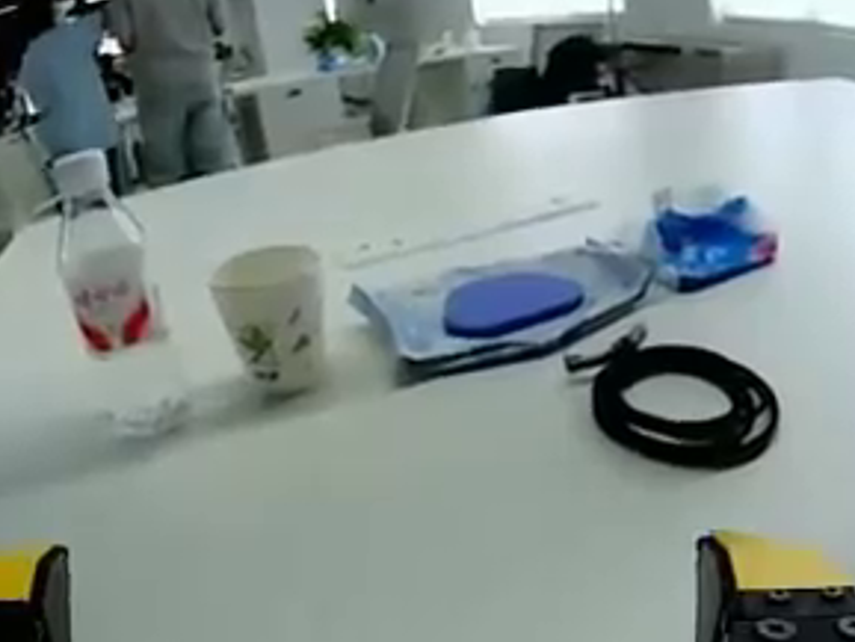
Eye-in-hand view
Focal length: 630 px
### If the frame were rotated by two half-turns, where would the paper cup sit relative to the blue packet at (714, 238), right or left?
Left.

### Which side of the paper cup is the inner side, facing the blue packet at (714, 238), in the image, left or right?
Right.

